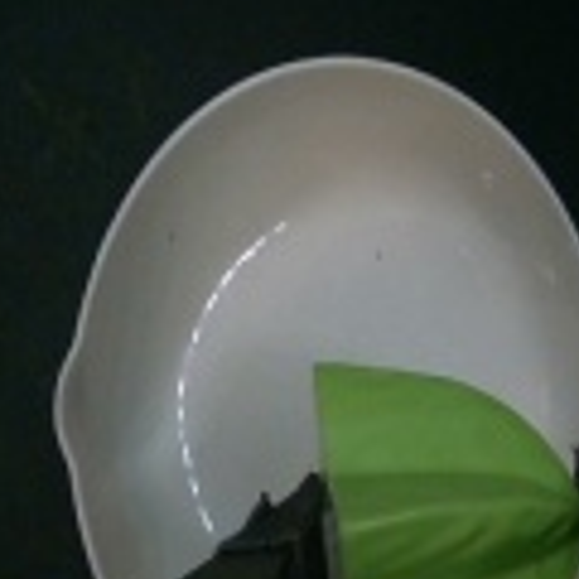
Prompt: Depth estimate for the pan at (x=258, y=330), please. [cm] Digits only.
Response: 18.5

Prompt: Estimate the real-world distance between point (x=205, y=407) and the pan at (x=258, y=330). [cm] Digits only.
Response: 1.8

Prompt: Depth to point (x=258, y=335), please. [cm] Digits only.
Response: 18.5

